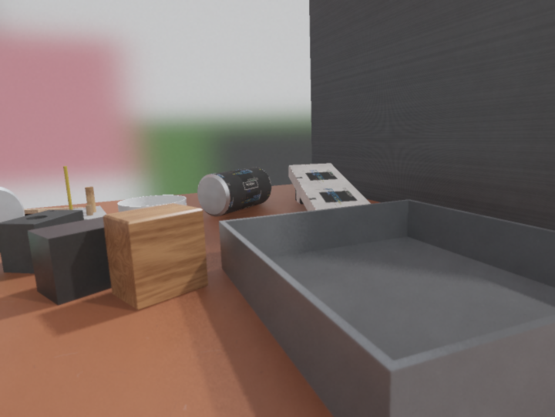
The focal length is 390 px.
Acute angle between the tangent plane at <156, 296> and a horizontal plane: 90°
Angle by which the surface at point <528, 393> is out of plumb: 0°
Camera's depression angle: 11°
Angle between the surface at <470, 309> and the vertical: 90°
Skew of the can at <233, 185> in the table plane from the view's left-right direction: 58°
